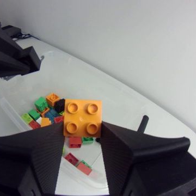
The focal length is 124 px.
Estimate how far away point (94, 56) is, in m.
0.583
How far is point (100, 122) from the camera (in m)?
0.092
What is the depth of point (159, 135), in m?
0.370
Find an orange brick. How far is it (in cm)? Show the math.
Pixel: (82, 116)
Edge pixels: (63, 118), (101, 118)
Size in the image = 101 - 63 = 38 px
Real size ≈ 2.9 cm
Distance = focal length · real size / size in the image = 124 · 2.9 / 38 = 9.5 cm
